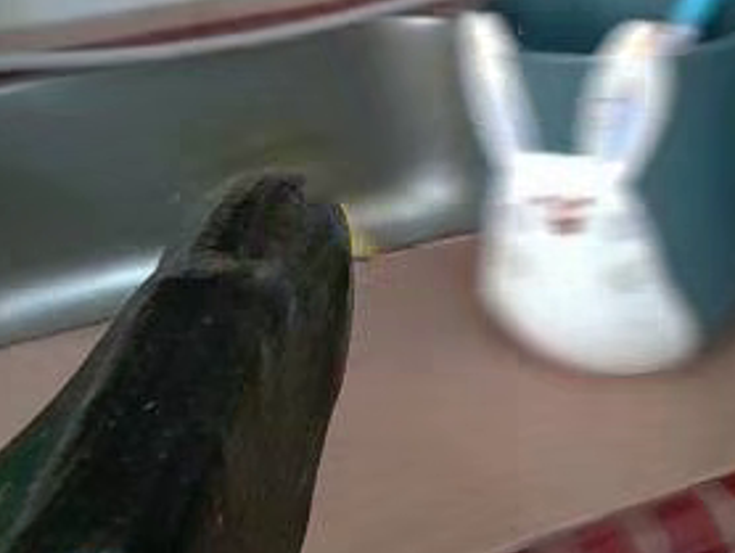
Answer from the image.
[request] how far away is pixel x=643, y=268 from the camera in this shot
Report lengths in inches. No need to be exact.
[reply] 10 in
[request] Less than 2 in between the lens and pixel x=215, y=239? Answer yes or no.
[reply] No
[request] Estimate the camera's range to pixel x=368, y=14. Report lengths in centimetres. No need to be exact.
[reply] 66 cm
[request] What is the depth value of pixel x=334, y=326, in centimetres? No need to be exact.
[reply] 10 cm
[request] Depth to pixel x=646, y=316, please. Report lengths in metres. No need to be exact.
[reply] 0.27 m
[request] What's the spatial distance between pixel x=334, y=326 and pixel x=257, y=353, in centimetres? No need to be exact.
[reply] 3 cm
